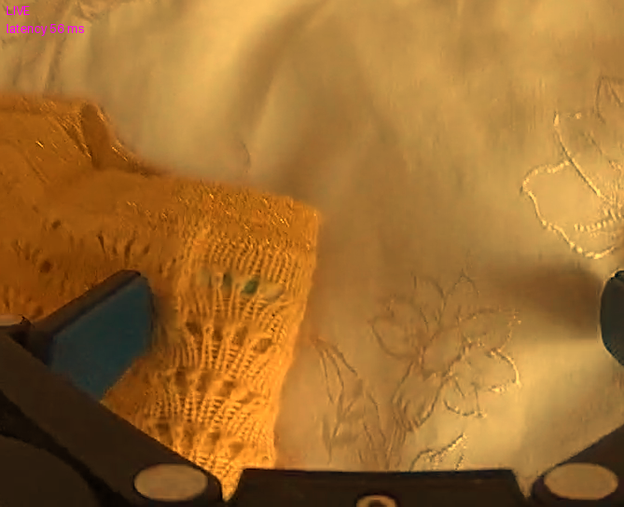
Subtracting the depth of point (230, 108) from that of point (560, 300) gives -4.5 centimetres.
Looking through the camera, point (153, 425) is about 14.6 centimetres away.
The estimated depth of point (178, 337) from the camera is 15.0 centimetres.
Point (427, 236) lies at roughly 16.0 centimetres from the camera.
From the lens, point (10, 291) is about 17.8 centimetres away.
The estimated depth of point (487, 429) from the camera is 14.4 centimetres.
